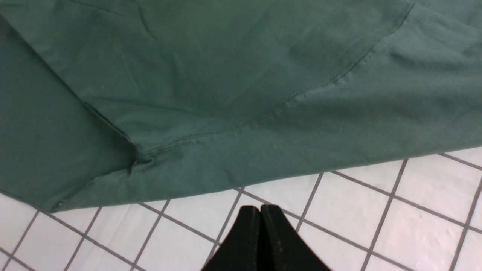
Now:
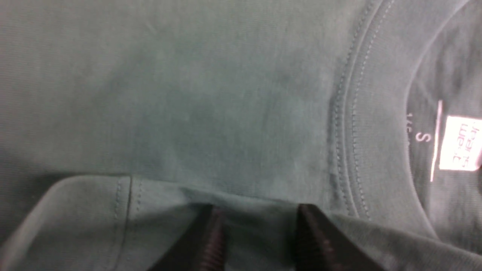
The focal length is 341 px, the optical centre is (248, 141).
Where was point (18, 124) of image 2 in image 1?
[348, 17]
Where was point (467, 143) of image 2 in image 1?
out of view
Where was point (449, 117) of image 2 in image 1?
out of view
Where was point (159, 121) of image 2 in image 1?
[412, 22]
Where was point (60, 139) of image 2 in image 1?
[367, 23]
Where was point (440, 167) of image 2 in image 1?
out of view
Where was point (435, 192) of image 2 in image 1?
out of view
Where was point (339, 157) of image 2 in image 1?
out of view
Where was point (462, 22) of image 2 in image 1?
out of view
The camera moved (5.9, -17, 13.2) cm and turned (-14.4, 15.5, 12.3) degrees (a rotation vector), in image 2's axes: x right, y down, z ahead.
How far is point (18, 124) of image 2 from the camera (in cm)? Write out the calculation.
Same point in image 1: (348, 17)
Lens distortion: small
With the camera's turn undone = (348, 17) rotated by (14.4, -15.5, -12.3) degrees = (219, -97)
Disparity in y = -97 − 124 = -221 px
Pixels from centre = -97 − 141 = -238 px
Depth = (focal length × move down − pixels from centre × move ahead) / disparity = (341 × (-17) − (-238) × 13.2) / (-221) = (-5797 − (-3141.6)) / (-221) = -2655.4 / (-221) = 12.0 cm
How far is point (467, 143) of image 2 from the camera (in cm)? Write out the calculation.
Same point in image 1: out of view, so can't triangulate
Depth ≈ 13.0 cm
